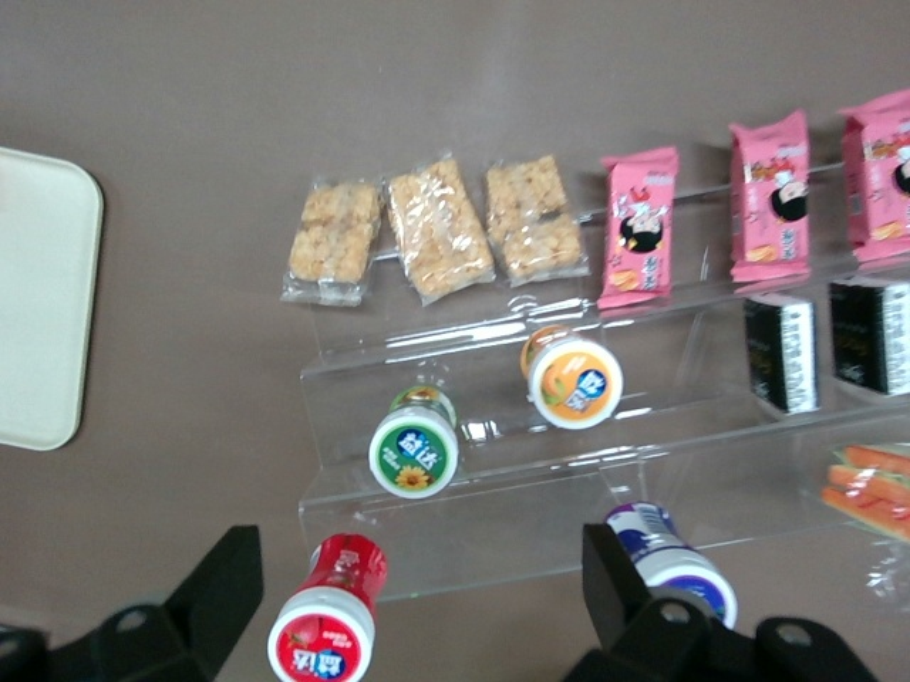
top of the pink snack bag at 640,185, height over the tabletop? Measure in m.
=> Its top is 0.068 metres up.
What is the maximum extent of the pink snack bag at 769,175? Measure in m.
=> Estimated 0.116 metres.
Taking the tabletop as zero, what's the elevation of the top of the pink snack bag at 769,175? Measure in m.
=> Its top is 0.066 metres up.
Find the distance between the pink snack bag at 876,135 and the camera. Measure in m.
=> Approximately 0.406 metres.
